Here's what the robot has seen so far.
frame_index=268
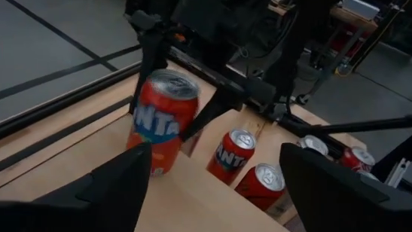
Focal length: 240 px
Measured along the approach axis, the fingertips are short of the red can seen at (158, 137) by five inches.
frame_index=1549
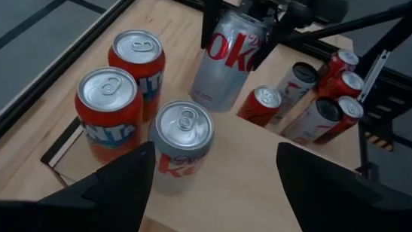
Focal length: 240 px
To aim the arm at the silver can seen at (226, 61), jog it one inch to the right and one inch up.
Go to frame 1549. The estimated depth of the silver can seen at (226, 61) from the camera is eleven inches.
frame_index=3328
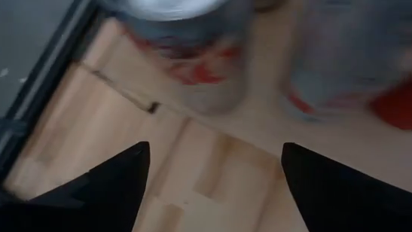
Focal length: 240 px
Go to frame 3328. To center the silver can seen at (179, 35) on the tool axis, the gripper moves one inch to the left and two inches up.
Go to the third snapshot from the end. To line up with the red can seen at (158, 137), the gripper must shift left.
